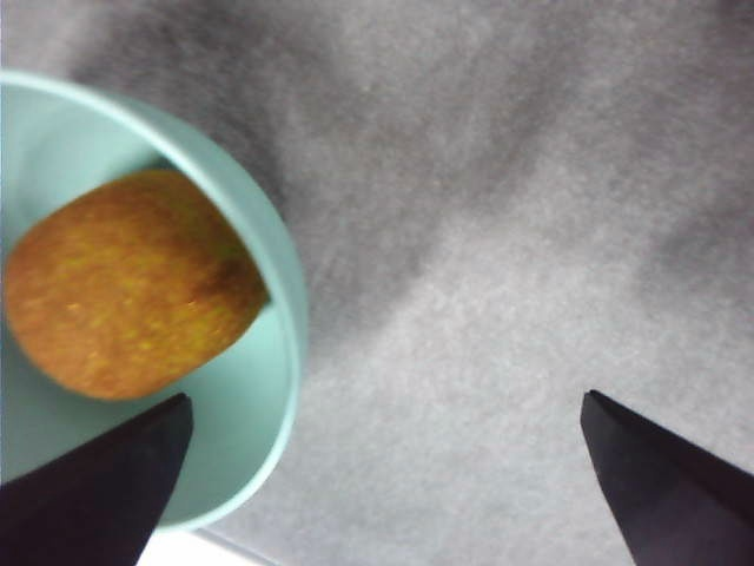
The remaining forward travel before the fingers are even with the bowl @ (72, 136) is 4.2cm.
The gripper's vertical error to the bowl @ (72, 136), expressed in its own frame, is 5.7cm up.
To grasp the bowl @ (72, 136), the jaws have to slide left.
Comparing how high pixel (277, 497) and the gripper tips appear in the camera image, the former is lower.
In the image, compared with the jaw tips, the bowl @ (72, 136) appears higher.
